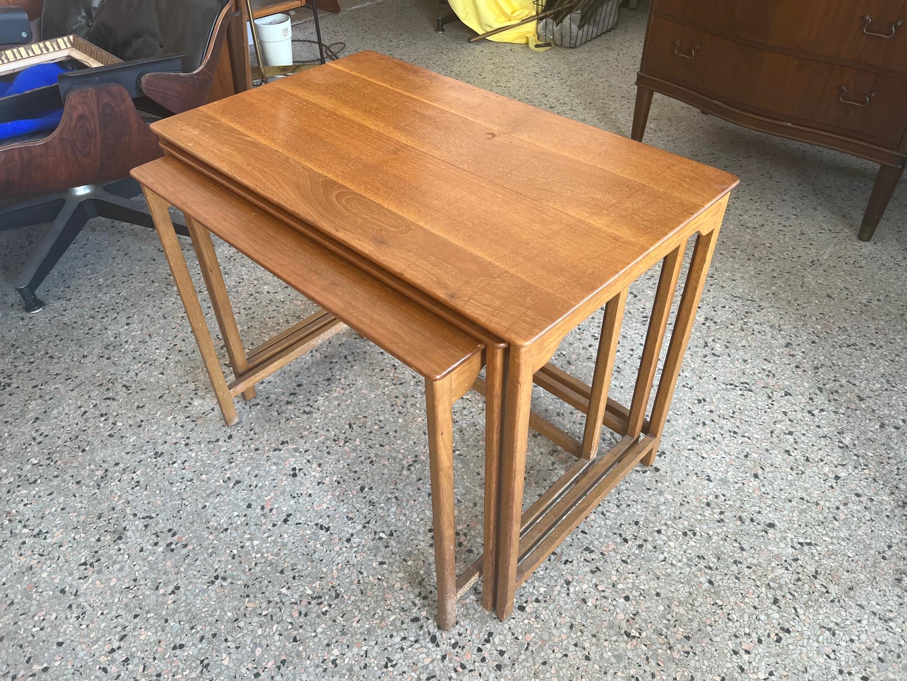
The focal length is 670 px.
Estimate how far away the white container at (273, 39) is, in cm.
292.0
